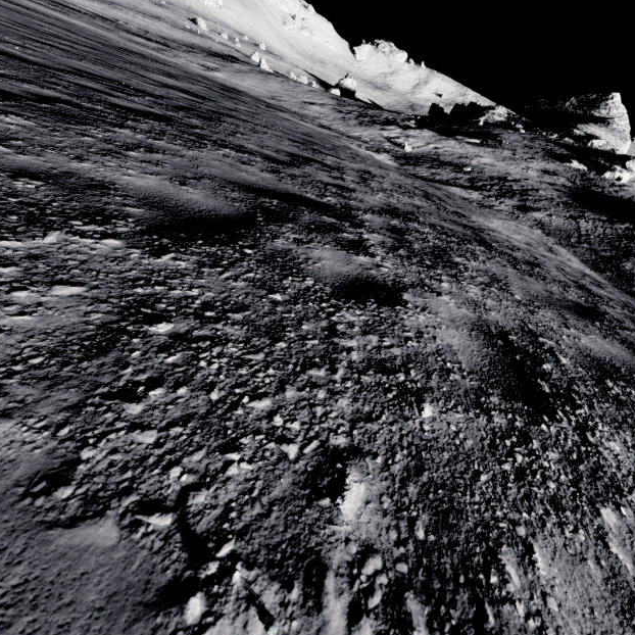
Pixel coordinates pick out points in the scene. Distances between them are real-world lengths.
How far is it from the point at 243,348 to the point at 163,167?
2.42 m

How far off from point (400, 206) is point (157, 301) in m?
5.96

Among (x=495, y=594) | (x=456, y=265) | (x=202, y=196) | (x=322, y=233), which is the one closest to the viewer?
(x=495, y=594)

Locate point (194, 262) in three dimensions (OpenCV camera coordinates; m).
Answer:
(-0.63, -0.28, 1.69)

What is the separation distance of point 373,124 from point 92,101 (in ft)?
91.3

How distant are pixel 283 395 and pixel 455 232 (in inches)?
240

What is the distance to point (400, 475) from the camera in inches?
40.6

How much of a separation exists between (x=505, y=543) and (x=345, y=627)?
1.89 feet

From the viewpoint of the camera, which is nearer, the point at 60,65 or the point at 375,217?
the point at 375,217

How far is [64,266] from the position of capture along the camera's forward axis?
130 centimetres

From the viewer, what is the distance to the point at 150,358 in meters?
1.07

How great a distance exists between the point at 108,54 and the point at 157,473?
48.4ft

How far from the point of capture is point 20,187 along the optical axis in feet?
5.59

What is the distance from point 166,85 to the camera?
9472mm

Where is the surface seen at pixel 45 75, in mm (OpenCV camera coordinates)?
(-3851, -3436, 4638)

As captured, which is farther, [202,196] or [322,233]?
[322,233]

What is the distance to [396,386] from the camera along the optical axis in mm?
1415

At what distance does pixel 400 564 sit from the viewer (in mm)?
804

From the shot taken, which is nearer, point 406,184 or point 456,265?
point 456,265

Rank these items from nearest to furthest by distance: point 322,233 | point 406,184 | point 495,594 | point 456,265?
point 495,594, point 322,233, point 456,265, point 406,184

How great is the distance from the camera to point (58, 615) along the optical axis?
1.79 feet

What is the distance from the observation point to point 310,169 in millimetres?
6193

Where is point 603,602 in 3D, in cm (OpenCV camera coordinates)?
(80, 79, 91)
